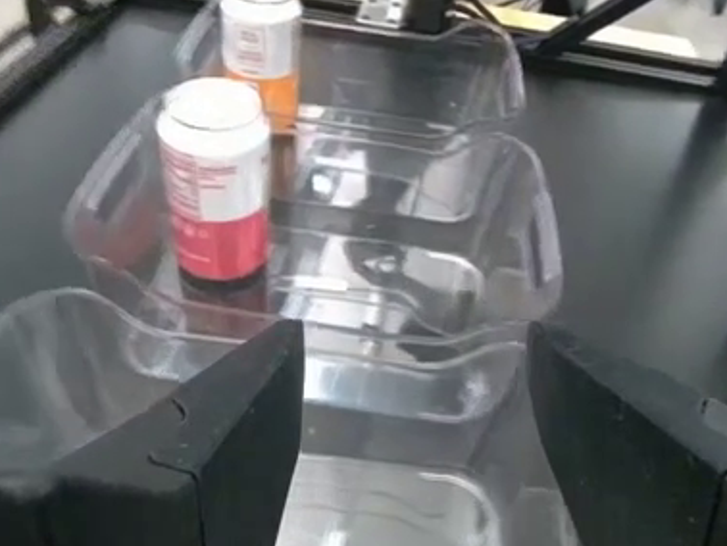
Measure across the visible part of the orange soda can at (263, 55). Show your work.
Real span ~ 6.3 cm
Edges: (222, 55), (299, 55)
Span in the image = 299 - 222 = 77 px
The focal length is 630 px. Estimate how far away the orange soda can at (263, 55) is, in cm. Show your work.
Distance = focal length * real span / span in the image = 630 * 6.3 / 77 = 51.5 cm
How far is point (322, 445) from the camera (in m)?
0.344
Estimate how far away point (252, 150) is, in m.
0.366
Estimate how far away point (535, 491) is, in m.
0.338
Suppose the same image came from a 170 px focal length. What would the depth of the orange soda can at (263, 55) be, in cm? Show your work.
Distance = focal length * real span / span in the image = 170 * 6.3 / 77 = 13.9 cm
